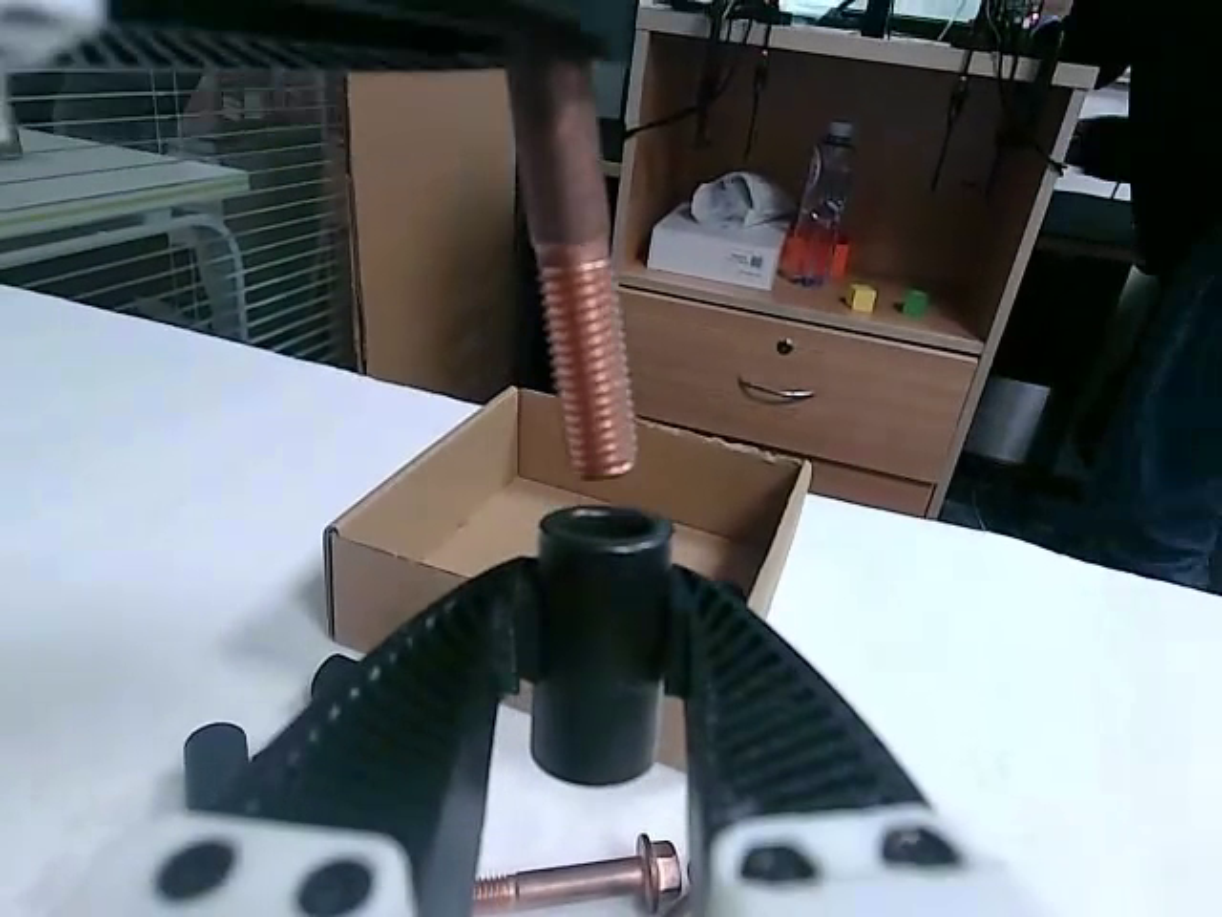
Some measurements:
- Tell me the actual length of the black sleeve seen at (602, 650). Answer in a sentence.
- Physically, the black sleeve seen at (602, 650) is about 43 millimetres in length.
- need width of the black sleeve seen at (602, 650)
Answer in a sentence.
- From the image, the width of the black sleeve seen at (602, 650) is estimated at 19 millimetres.
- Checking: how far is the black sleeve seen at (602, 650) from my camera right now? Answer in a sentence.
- Measured from the camera, the black sleeve seen at (602, 650) is 125 millimetres away.
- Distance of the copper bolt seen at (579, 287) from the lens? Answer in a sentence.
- The estimated depth of the copper bolt seen at (579, 287) from the camera is 101 millimetres.
